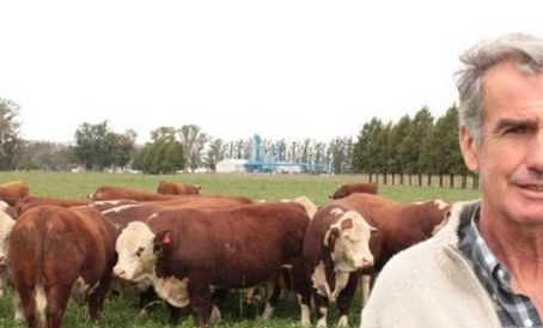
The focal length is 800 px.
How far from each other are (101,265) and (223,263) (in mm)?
1816

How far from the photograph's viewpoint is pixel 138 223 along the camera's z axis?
37.7 ft

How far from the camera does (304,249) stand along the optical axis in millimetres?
11969

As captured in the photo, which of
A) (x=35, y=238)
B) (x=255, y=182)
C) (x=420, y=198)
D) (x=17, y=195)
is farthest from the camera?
(x=255, y=182)

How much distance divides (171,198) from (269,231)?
18.1 feet

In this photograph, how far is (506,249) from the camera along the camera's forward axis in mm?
2479

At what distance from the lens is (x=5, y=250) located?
10656 mm

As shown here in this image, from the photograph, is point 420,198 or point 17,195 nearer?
point 17,195

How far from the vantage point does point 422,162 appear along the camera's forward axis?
74.9 metres

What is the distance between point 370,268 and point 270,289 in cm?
191

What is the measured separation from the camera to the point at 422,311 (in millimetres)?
2397

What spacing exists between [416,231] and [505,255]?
435 inches

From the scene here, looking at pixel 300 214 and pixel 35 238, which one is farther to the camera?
pixel 300 214

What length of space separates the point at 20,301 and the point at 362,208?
242 inches

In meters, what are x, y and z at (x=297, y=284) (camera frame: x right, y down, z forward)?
(0.39, 1.80, 11.91)

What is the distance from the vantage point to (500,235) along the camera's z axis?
249 cm

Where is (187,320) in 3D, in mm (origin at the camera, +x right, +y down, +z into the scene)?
(-1199, 2219, 11297)

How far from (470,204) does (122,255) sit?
29.6ft

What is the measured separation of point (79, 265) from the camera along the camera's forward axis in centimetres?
1009

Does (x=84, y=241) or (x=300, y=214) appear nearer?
(x=84, y=241)

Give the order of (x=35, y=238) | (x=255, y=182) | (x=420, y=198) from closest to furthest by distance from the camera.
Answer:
(x=35, y=238) < (x=420, y=198) < (x=255, y=182)

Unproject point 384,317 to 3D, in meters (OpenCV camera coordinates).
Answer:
(0.36, 0.48, 2.50)

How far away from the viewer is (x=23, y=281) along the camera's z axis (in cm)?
990
